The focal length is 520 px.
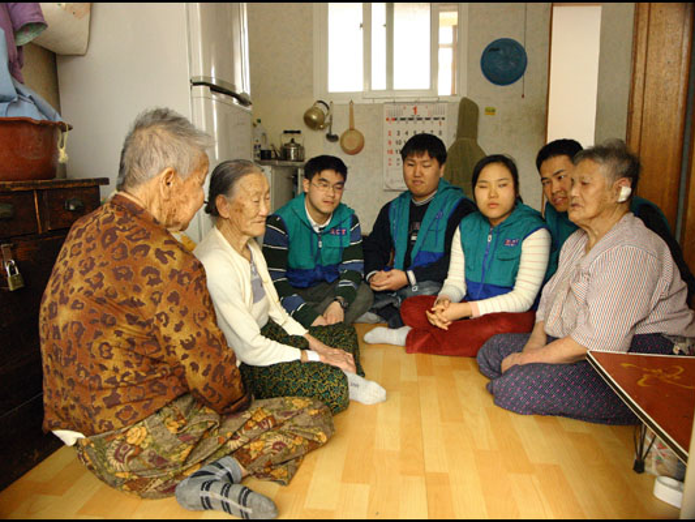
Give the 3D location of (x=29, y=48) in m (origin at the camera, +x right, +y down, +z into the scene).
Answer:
(-1.44, -0.96, 2.34)

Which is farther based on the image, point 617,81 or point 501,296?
point 617,81

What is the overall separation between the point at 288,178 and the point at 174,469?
3.99 meters

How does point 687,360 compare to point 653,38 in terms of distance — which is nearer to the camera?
point 687,360

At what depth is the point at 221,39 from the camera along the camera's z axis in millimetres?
2856

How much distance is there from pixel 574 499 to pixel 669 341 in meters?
0.70

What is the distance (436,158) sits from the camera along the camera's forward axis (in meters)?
2.94

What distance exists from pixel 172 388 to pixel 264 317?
2.38 ft

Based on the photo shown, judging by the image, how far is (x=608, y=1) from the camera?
3823mm

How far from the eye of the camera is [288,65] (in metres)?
5.60

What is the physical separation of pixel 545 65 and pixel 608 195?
390 centimetres

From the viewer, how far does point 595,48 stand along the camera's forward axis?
619 cm

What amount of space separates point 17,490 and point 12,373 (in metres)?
0.33

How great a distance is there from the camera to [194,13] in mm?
2587

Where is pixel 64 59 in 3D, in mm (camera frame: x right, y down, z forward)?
(-1390, -990, 2542)

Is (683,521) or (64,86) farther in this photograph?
(64,86)

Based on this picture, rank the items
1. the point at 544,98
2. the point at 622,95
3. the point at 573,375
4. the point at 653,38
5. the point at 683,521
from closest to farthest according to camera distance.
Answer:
1. the point at 683,521
2. the point at 573,375
3. the point at 653,38
4. the point at 622,95
5. the point at 544,98

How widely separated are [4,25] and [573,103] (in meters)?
6.09

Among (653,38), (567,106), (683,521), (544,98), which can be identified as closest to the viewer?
(683,521)

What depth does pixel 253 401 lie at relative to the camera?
66.7 inches

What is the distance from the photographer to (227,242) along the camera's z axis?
73.0 inches

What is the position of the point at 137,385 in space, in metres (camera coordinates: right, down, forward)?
(-0.53, 0.32, 1.32)

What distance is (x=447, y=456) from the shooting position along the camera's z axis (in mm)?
1683
